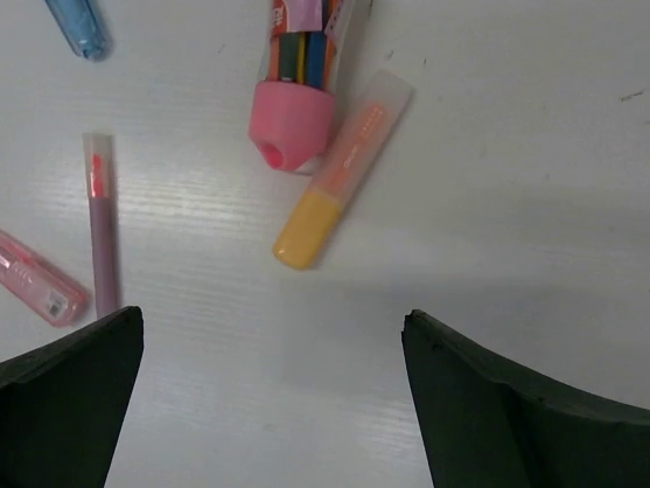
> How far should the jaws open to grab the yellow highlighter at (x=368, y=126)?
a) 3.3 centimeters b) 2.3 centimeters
b
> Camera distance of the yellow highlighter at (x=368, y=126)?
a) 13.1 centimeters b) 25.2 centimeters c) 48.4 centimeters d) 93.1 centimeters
b
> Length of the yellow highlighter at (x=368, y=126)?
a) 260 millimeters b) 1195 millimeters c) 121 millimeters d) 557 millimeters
c
